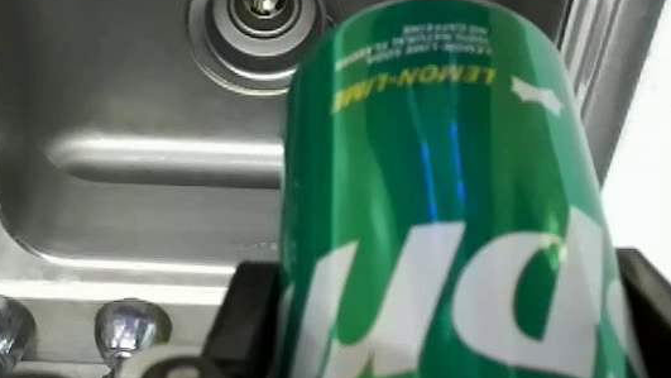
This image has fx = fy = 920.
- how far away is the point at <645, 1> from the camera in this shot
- I'd estimate 55.3 cm.
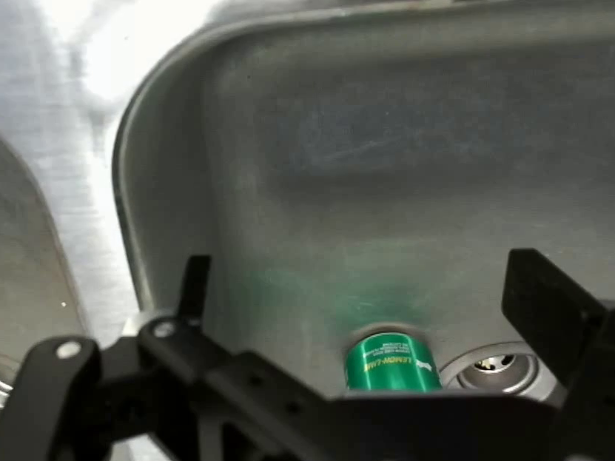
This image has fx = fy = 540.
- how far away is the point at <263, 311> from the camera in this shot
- I'd estimate 33.0 cm.
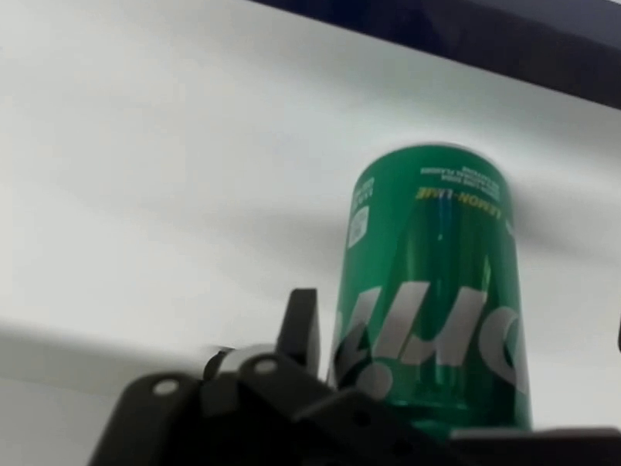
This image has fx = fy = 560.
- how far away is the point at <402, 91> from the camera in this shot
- I'd estimate 17.4 cm.
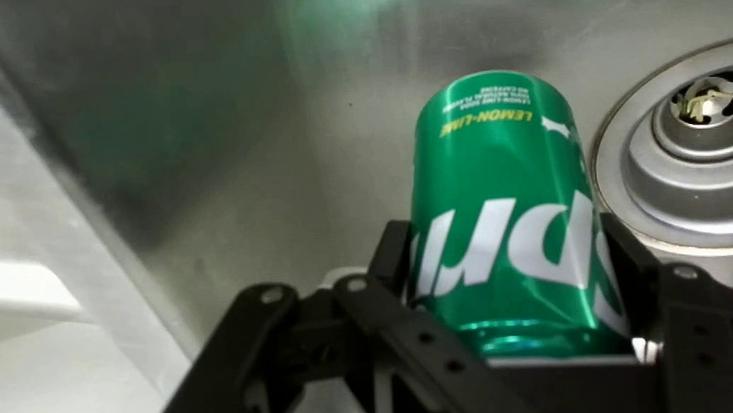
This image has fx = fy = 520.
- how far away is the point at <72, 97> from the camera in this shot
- I'd estimate 10.2 cm.
